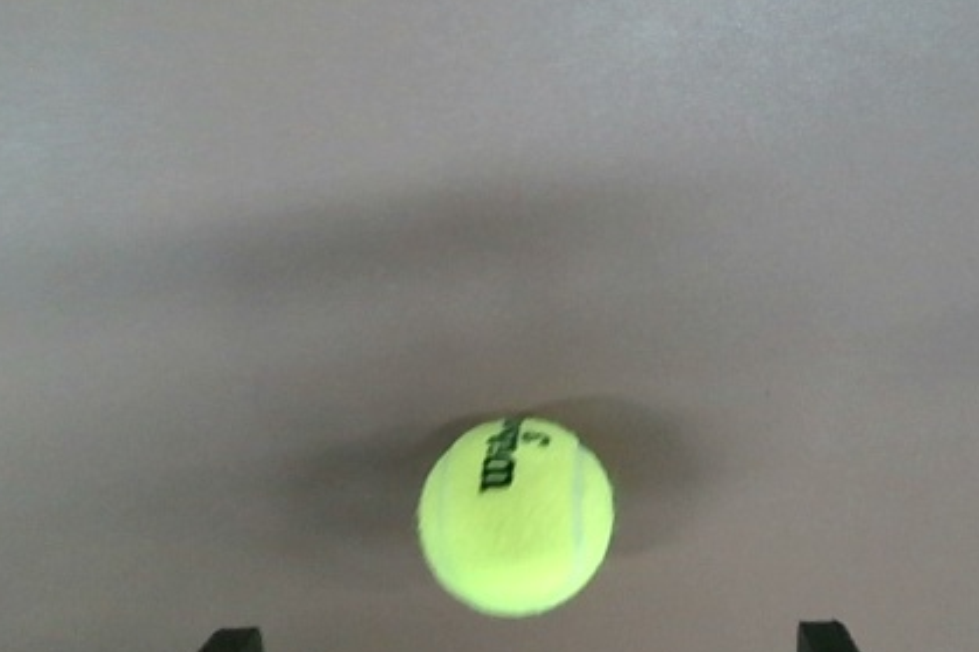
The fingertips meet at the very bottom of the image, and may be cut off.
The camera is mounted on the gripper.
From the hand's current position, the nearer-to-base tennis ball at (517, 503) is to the left.
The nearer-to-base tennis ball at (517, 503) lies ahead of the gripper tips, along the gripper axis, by 4.9 inches.
